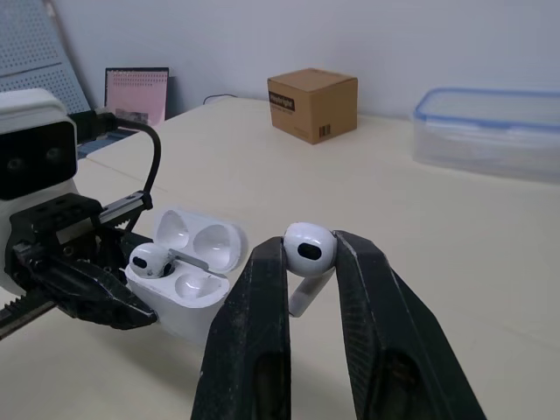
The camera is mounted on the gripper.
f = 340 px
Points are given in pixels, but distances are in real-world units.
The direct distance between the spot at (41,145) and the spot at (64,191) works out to 0.031 m.
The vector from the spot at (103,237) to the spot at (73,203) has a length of 0.023 m.
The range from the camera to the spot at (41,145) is 0.160 m.
